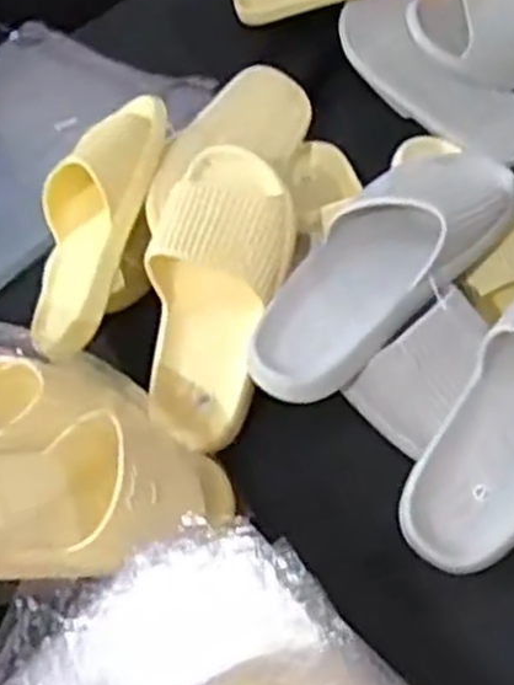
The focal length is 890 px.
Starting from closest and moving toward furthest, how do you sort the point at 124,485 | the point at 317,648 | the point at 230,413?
the point at 317,648 < the point at 124,485 < the point at 230,413

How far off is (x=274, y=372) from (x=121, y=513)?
0.156m

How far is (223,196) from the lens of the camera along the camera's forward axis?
725mm

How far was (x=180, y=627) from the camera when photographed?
0.529 meters

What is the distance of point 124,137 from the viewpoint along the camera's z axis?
761mm

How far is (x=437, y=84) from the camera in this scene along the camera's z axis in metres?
0.899

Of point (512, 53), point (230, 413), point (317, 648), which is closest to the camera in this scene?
point (317, 648)

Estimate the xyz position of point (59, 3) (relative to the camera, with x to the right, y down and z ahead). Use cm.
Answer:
(-30.9, -53.3, 140.5)

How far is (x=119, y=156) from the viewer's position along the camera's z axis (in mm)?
757

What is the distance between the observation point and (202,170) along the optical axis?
749 mm

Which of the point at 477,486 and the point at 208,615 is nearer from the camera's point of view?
the point at 208,615

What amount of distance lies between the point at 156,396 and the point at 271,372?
0.099 meters

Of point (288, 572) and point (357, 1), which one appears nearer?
point (288, 572)

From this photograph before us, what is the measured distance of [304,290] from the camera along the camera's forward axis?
702 millimetres

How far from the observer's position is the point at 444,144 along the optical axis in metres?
0.881

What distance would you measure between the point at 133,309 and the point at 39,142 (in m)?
0.312

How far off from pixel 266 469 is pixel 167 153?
0.287 metres

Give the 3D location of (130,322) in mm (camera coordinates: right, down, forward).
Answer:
(-112, -18, 815)

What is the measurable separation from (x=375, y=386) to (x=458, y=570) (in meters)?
0.148

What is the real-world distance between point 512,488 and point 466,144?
412 mm

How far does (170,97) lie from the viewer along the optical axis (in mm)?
1016

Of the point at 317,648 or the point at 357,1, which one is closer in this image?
the point at 317,648

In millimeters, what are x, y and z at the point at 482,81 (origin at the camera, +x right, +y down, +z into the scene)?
(232, -268, 889)
